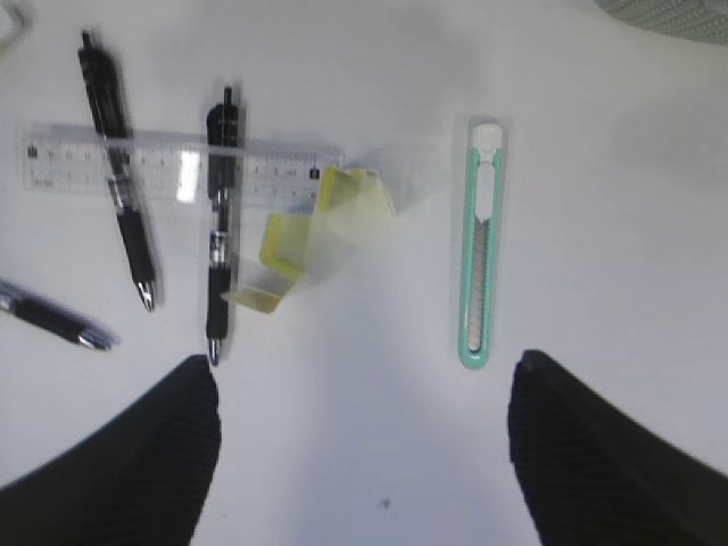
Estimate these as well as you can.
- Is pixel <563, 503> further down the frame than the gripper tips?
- Yes.
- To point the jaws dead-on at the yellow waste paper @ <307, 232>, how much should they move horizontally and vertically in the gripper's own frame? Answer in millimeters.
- The gripper should go 26 millimeters left and 42 millimeters down.
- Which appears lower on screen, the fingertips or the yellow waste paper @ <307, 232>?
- The fingertips are lower in the picture.
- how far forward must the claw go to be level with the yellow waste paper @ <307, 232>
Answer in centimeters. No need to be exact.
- Around 18 centimeters to go.
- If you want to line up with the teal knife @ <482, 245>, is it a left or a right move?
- Right, that's it.
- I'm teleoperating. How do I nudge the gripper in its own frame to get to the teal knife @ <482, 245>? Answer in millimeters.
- The hand-frame displacement from the fingertips to the teal knife @ <482, 245> is 67 millimeters right, 43 millimeters down and 165 millimeters forward.
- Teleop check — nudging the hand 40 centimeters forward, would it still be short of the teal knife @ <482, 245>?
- No.
